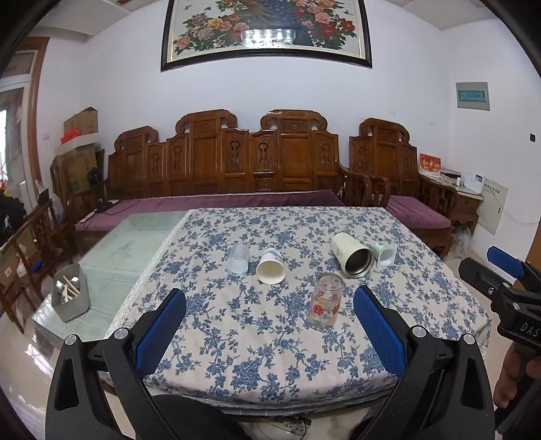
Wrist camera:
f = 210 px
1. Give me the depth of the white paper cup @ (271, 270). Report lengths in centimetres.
Roughly 49.6 centimetres
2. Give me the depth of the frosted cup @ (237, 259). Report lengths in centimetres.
Roughly 53.1 centimetres
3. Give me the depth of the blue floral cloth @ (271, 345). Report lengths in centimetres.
Roughly 34.8 centimetres
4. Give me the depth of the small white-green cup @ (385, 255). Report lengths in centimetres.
Roughly 54.1 centimetres
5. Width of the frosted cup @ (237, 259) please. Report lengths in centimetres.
Roughly 5.8 centimetres
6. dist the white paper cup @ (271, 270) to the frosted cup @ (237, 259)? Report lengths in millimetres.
Roughly 95 millimetres
